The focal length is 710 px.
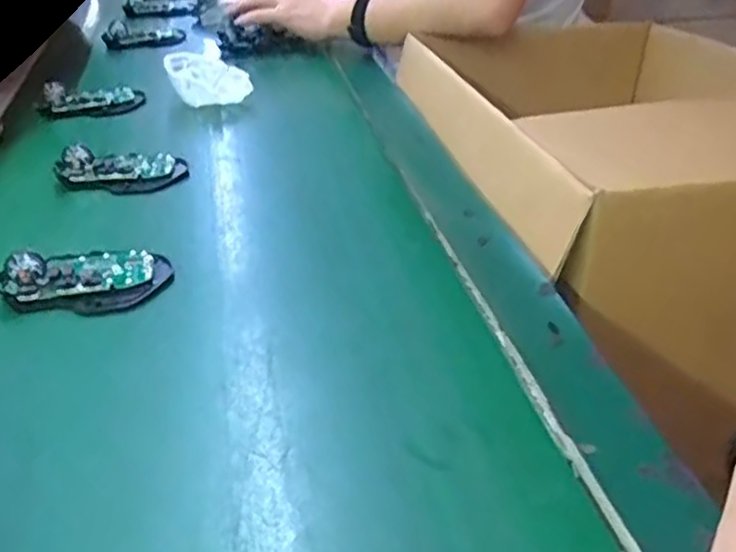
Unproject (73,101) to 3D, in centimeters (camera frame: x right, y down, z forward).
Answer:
(-36.3, -21.6, 87.5)

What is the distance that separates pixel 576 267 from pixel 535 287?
0.07 meters

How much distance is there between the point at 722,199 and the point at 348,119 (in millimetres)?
450

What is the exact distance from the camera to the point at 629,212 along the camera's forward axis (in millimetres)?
526

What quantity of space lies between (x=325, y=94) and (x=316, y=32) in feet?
0.66

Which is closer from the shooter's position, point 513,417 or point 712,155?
point 513,417

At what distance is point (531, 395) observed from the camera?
0.42 m

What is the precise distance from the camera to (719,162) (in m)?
1.10

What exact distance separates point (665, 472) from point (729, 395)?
319 mm

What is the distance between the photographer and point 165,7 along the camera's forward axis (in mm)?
1445

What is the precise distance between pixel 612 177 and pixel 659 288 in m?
0.19

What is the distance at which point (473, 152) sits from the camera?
0.71 metres

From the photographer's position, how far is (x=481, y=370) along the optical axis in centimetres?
44.0

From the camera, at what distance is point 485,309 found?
1.609 feet

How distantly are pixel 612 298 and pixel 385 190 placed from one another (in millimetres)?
219

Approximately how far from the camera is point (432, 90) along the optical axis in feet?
2.70

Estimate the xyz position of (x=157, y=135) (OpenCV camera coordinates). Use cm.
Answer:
(-24.0, -16.0, 80.7)

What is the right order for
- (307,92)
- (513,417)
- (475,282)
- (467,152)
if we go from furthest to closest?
(307,92)
(467,152)
(475,282)
(513,417)

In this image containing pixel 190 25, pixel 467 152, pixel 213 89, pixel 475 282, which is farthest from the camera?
pixel 190 25

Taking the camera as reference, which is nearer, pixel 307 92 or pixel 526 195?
pixel 526 195

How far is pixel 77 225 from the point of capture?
0.61m

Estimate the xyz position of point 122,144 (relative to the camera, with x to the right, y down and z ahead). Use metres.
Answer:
(-0.270, -0.145, 0.782)

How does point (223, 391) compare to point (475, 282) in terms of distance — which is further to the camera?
point (475, 282)
